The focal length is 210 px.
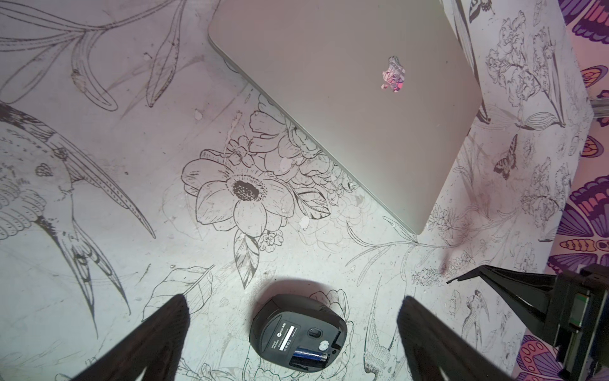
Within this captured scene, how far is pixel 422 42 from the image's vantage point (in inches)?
9.62

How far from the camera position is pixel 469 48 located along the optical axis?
301 mm

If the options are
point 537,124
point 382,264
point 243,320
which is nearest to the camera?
point 243,320

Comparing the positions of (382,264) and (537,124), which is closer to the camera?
(382,264)

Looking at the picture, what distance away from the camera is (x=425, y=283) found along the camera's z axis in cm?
31.7

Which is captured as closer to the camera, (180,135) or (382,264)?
(180,135)

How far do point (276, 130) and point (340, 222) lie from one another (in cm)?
11.5

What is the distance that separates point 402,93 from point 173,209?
254 millimetres

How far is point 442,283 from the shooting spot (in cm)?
33.9

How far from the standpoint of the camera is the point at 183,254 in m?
0.170

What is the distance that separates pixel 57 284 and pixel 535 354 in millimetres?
904

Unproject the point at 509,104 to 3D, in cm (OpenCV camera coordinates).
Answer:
(36.7, -13.2, 36.4)

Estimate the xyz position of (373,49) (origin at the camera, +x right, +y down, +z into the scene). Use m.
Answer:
(0.080, -0.131, 0.217)

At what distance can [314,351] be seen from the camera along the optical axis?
7.89 inches

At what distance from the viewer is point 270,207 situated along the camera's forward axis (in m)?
0.197

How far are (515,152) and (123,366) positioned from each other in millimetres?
575

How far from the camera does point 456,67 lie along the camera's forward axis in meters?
0.272

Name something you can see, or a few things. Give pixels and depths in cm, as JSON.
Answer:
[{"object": "black mouse", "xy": [298, 332], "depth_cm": 19.1}]
